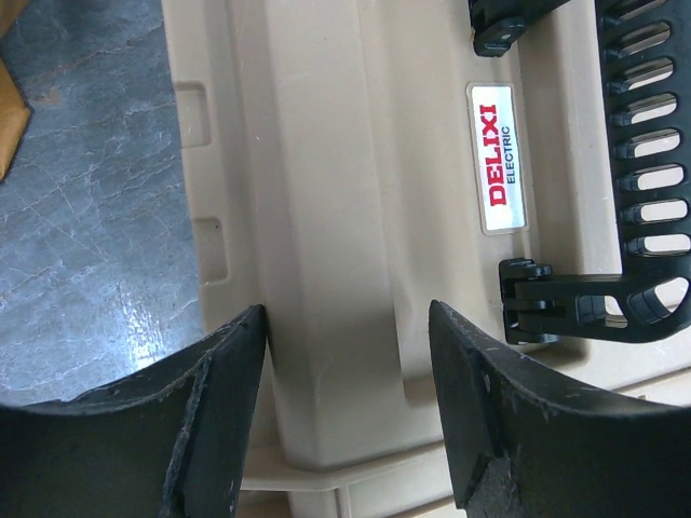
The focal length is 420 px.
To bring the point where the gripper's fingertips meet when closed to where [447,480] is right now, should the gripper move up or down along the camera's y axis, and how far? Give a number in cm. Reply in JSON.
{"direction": "down", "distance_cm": 5.6}

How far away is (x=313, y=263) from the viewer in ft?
0.429

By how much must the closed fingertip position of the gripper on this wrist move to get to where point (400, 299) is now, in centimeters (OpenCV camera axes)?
(2.0, -0.5, 0.9)

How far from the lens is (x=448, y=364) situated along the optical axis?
0.119m

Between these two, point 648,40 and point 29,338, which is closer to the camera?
point 648,40

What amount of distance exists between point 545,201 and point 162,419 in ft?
0.541

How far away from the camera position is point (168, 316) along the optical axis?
31.8cm

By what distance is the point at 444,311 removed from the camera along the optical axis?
5.32 inches

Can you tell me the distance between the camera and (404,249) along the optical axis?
0.526 feet

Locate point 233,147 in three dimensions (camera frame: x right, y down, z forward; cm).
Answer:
(-4.2, -4.0, 14.8)

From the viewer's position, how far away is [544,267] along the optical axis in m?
0.164

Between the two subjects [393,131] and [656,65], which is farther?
[393,131]

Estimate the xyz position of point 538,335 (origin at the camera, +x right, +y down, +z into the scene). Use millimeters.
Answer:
(73, 29, 164)

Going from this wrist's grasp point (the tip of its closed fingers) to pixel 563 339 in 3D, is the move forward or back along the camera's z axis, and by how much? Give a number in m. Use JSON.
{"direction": "forward", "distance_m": 0.019}

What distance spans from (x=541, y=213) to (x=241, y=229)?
4.91 inches

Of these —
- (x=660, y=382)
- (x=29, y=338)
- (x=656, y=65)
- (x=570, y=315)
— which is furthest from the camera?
(x=29, y=338)

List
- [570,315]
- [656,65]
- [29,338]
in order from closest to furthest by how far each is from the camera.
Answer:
[656,65] → [570,315] → [29,338]

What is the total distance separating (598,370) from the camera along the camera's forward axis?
0.166m

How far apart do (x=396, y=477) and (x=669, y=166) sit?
128 millimetres

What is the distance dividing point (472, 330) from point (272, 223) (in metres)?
0.068

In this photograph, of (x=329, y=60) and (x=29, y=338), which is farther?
(x=29, y=338)

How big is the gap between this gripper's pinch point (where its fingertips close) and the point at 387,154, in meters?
0.062

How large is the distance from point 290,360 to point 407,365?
4.7 cm

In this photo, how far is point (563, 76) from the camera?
16.5cm

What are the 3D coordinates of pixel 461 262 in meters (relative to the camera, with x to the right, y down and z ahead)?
(0.044, 0.001, 0.169)

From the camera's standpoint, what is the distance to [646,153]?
0.445 ft

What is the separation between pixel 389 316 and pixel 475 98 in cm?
10.0
